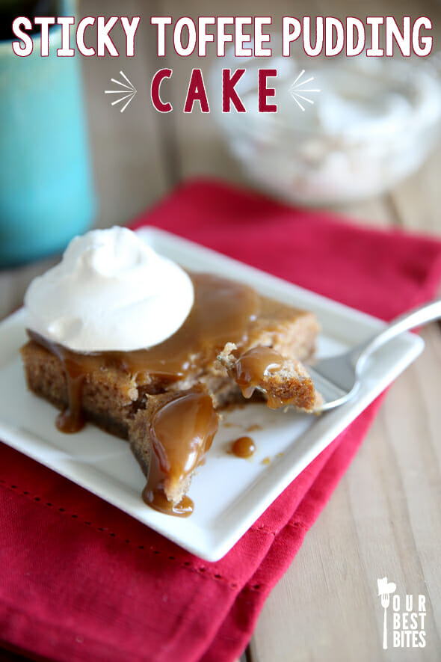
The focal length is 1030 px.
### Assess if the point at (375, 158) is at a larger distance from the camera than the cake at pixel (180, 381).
yes

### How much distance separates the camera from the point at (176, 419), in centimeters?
36.1 centimeters

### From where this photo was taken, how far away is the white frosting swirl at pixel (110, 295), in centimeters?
38.2 centimeters

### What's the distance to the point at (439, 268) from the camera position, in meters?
0.491 meters

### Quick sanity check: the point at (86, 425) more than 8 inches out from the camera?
yes

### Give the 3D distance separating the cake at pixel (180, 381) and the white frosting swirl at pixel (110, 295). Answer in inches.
1.6 inches

